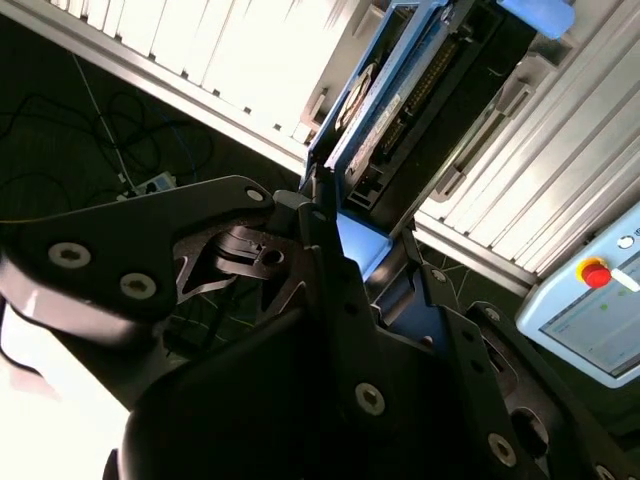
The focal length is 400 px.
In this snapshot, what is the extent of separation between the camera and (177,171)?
136.7cm

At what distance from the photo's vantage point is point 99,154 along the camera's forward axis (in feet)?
4.44

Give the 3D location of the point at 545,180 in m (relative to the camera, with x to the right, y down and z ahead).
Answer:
(0.274, -0.070, 0.474)

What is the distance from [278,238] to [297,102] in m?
0.38

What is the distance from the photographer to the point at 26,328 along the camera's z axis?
0.07 metres

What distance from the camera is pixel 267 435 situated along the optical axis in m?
0.06

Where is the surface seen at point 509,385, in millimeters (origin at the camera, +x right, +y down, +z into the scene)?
(51, 39, 105)

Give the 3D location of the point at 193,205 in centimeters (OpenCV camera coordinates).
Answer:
(-3.0, -0.8, 9.4)

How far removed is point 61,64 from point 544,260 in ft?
4.70

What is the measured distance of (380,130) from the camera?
139 mm

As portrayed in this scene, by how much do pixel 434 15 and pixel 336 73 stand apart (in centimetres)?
31.7

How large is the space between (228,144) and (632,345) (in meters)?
1.16

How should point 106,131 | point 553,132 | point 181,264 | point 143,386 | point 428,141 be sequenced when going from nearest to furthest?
1. point 143,386
2. point 181,264
3. point 428,141
4. point 553,132
5. point 106,131

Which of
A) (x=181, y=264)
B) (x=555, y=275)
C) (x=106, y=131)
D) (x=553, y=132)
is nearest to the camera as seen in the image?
(x=181, y=264)

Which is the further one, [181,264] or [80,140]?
[80,140]

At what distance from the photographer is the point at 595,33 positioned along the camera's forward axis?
1.306 feet

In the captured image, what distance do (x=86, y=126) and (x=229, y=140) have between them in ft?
1.59

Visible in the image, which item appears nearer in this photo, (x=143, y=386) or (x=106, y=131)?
(x=143, y=386)

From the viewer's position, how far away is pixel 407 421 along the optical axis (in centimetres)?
7.4

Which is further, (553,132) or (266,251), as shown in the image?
(553,132)

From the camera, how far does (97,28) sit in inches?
16.74

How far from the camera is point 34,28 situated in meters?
0.43

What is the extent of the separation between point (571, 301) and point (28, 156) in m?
1.64
